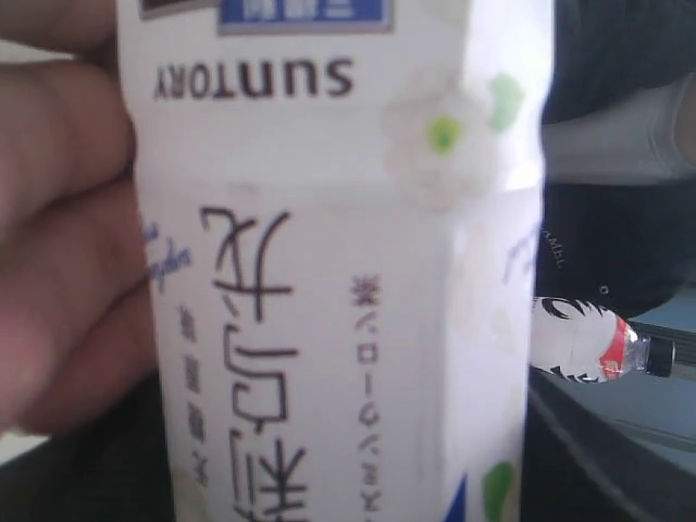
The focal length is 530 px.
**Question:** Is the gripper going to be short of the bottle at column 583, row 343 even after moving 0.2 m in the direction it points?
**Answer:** yes

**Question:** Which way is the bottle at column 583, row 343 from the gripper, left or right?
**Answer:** right

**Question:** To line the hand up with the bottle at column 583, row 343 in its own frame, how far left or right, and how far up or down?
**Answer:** right by 0.187 m; down by 0.157 m

